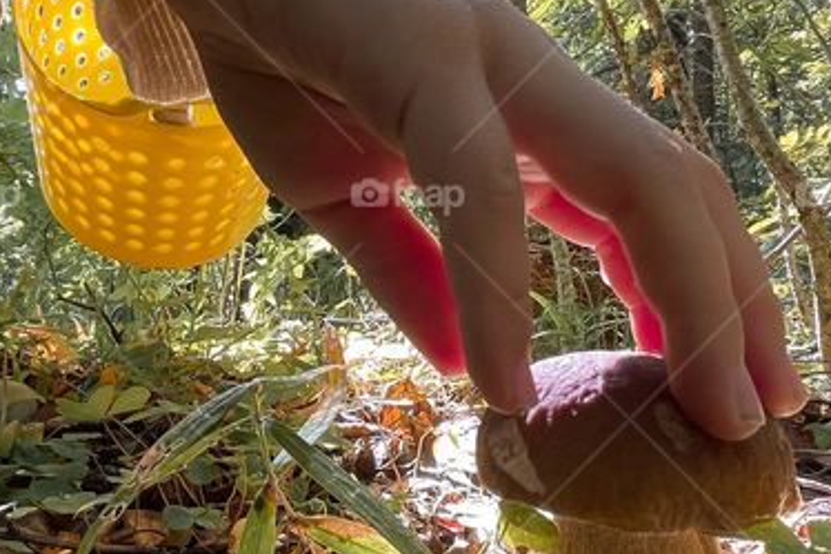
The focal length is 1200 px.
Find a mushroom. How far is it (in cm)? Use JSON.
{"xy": [636, 519], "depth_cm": 27.0}
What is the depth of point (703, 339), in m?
0.253
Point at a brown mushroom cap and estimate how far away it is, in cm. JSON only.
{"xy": [629, 452], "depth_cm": 26.7}
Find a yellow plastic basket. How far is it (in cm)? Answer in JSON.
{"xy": [123, 134], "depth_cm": 55.2}
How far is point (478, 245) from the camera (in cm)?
23.7
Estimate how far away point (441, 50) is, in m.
0.231
